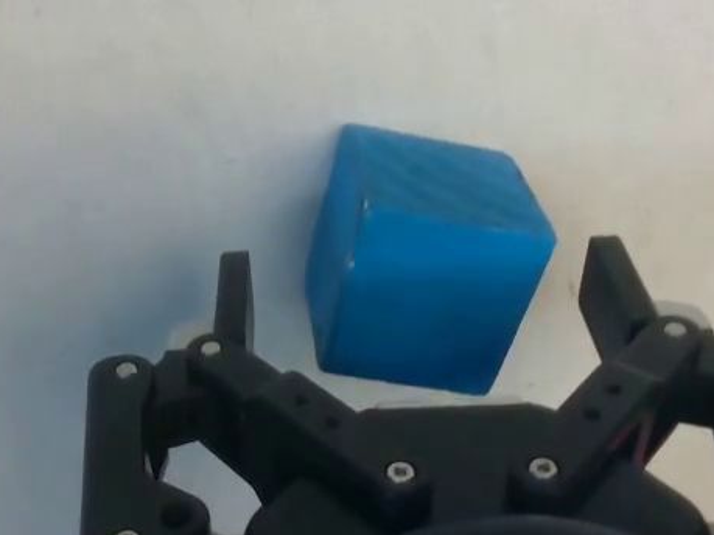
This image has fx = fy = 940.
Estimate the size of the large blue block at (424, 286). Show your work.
Actual span ≈ 6.6 cm
Edges: (407, 382), (451, 144)
Span in pixels = √((451 − 407)² + (382 − 144)²) = 242 px
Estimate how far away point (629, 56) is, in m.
0.254
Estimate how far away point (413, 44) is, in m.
0.248
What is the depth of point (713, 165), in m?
0.276
